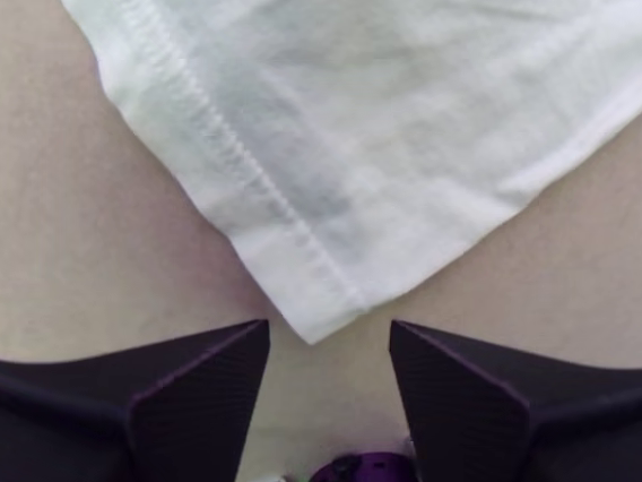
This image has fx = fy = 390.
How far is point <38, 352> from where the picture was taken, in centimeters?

12 cm

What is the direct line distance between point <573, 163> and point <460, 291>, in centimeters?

6 cm

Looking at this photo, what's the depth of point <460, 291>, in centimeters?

13 cm

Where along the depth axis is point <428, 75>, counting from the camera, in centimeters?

9 cm

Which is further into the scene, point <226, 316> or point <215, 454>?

point <226, 316>

